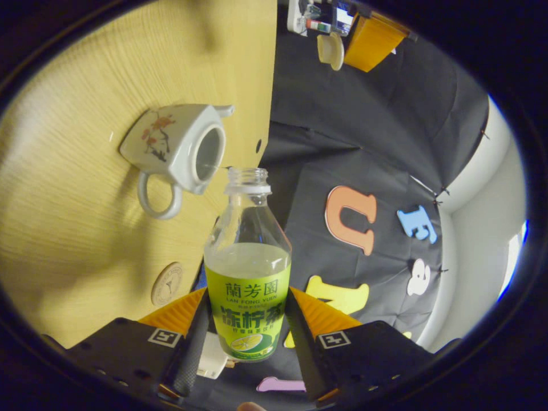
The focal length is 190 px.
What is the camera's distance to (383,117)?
768 millimetres

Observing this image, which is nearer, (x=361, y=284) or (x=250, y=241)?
(x=250, y=241)

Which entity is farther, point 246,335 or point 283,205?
point 283,205

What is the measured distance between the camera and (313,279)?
59.8 centimetres

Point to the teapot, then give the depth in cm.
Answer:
[173,146], 8.4 cm

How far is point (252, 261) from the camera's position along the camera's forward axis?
99 millimetres

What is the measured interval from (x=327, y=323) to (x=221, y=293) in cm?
6.8

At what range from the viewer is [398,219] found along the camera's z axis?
0.85 m

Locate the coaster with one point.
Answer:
(166, 283)

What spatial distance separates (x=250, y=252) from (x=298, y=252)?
0.57 m

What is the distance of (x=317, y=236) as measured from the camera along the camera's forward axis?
68.3 centimetres

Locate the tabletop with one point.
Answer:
(73, 228)

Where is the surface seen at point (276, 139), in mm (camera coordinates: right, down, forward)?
(21, -391, 900)

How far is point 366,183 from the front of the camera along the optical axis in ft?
2.91

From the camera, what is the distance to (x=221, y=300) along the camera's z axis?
0.324 ft

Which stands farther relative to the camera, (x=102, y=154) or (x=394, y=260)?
(x=394, y=260)

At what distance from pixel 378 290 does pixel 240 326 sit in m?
0.80

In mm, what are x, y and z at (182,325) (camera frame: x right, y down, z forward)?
(-47, 75, 70)

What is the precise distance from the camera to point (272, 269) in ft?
0.33

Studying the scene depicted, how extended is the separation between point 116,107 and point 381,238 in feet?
3.18

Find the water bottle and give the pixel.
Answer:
(247, 269)
